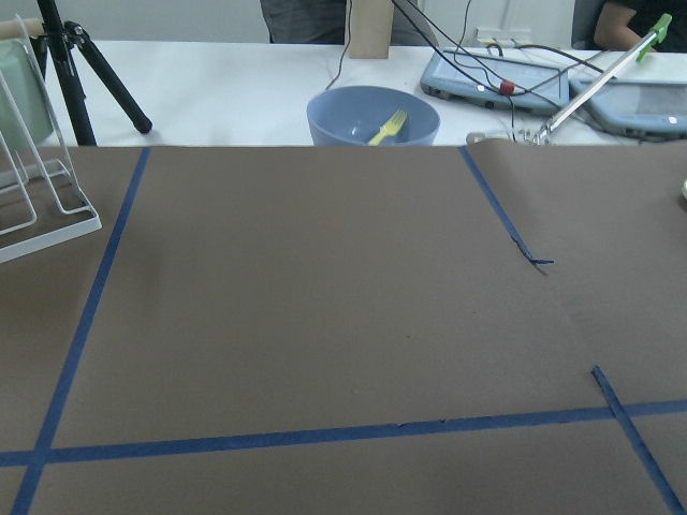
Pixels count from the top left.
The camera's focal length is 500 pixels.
> What's the front-to-back distance from the point at (136, 296) to the point at (360, 210), relative to the camera?
115 mm
> How far back from the lens is the point at (220, 455)?
323 mm
> Report the depth value at the point at (573, 496).
317 mm
> How far away from the viewer does the point at (466, 401) sit?
366 mm
> Tell me the distance between the camera and the point at (242, 263).
463 mm
